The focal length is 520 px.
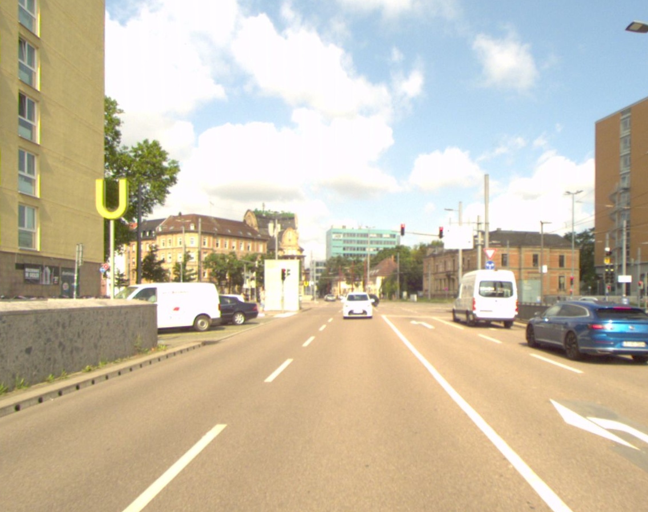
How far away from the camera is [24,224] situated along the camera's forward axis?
26.7 meters

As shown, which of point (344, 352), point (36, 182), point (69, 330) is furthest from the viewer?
point (36, 182)

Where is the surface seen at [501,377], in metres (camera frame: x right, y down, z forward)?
(3.57, 2.44, 9.98)

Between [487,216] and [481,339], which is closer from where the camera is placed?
[481,339]

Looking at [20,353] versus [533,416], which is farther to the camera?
[20,353]

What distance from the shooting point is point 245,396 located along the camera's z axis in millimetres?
8436

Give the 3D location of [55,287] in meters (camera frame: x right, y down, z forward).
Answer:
(-14.29, 1.79, 28.96)

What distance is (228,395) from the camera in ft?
28.4

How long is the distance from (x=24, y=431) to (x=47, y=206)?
24.5m

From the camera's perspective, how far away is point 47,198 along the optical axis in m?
28.5

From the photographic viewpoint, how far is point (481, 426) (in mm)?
6236

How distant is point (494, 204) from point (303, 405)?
26.1m

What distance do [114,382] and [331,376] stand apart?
13.6ft

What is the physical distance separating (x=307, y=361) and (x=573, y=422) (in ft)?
23.1

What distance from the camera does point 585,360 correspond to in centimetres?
1103

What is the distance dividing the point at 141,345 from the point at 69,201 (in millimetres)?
21000

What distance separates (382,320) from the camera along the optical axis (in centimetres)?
2785

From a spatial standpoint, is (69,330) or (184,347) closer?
(69,330)

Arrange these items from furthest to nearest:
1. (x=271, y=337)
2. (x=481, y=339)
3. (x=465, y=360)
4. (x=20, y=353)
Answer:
(x=271, y=337) → (x=481, y=339) → (x=465, y=360) → (x=20, y=353)

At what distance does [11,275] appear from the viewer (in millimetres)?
25518

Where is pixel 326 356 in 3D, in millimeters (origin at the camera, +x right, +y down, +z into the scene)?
(124, 2620, 13291)

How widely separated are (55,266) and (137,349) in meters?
19.5

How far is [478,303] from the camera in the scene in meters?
21.3
